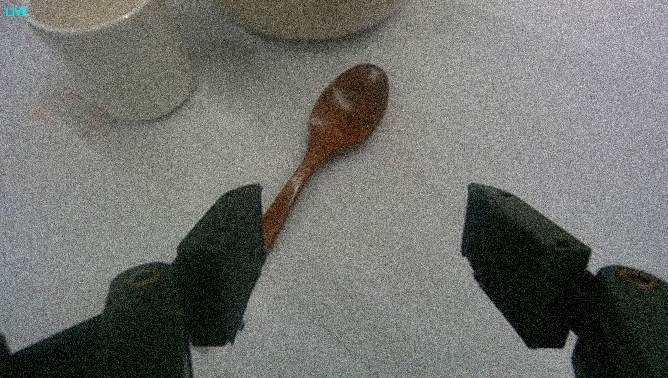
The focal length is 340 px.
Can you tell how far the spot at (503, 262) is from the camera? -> 3.2 inches
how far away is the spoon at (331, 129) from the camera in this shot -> 8.0 inches
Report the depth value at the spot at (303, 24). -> 8.8 inches
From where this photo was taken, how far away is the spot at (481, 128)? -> 8.6 inches
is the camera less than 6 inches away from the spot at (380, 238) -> no
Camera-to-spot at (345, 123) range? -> 8.1 inches
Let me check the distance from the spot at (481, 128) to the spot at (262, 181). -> 5.6 inches
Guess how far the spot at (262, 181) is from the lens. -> 7.8 inches
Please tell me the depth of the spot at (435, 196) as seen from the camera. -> 7.7 inches
